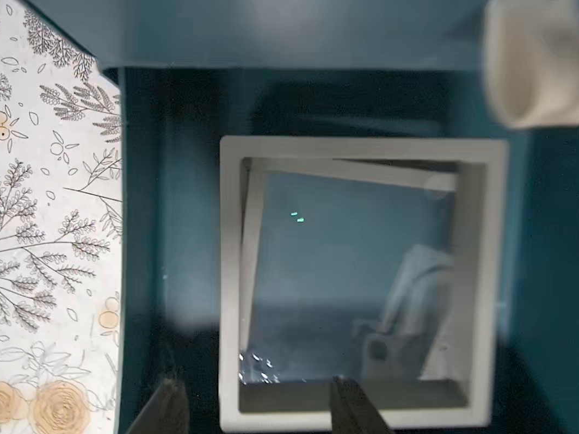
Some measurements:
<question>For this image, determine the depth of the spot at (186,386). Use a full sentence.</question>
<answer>Measured from the camera, the spot at (186,386) is 20 centimetres away.</answer>
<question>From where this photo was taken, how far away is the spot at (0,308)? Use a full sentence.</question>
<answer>Relative to the camera, the spot at (0,308) sits at a depth of 23 centimetres.</answer>
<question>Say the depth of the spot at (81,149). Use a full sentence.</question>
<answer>The z-distance from the camera to the spot at (81,149) is 23 centimetres.</answer>
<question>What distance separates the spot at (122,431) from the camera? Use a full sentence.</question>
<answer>Relative to the camera, the spot at (122,431) sits at a depth of 14 centimetres.</answer>
